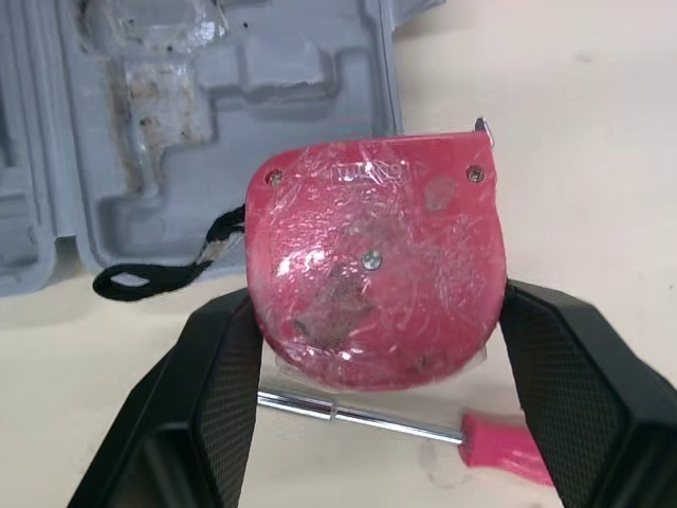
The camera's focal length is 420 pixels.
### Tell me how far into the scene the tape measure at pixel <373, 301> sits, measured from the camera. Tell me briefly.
Approximately 3.5 inches.

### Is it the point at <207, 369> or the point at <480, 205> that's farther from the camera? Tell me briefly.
The point at <480, 205> is further.

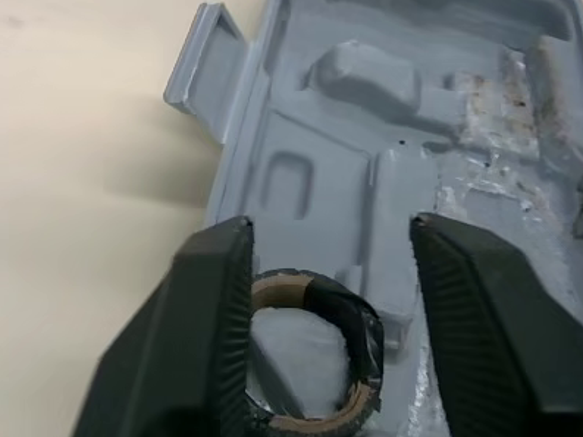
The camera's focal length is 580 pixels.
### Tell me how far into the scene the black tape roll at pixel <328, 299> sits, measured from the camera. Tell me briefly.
Approximately 5.7 inches.

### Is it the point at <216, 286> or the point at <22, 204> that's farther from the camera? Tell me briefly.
The point at <22, 204> is further.

